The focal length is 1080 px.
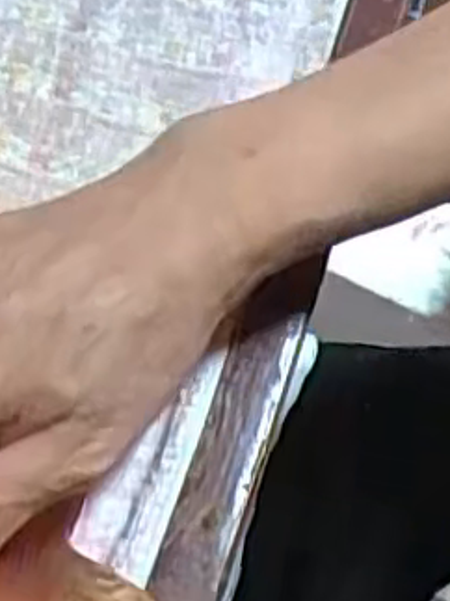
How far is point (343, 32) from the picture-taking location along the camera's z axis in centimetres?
39.0

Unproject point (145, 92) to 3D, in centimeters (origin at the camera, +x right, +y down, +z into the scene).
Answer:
(-2.8, -7.5, 38.2)

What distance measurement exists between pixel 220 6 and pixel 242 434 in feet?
0.556

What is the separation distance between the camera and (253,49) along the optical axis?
0.391 metres

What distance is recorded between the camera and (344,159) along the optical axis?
0.973 feet

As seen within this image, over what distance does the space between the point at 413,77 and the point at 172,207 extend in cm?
7.9

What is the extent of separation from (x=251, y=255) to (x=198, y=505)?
7.4 centimetres

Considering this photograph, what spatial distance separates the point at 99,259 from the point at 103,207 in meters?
0.017

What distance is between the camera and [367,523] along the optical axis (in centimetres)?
51.4

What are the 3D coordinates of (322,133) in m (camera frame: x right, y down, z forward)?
(0.027, -0.047, 0.299)

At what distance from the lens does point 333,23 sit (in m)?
0.402

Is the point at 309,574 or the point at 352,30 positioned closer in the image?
the point at 352,30

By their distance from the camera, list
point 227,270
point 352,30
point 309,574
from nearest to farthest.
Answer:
point 227,270 < point 352,30 < point 309,574

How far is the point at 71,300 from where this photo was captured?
0.274 meters

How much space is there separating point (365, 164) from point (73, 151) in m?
0.116

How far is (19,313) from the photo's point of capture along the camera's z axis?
0.892ft

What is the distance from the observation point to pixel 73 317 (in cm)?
27.3

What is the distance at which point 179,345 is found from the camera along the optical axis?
28.6 centimetres

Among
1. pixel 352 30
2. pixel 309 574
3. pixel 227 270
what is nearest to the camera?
pixel 227 270

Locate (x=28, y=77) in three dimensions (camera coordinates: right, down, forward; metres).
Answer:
(-0.070, -0.080, 0.378)

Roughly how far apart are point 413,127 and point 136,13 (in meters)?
0.141

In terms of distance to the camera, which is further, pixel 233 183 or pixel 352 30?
pixel 352 30
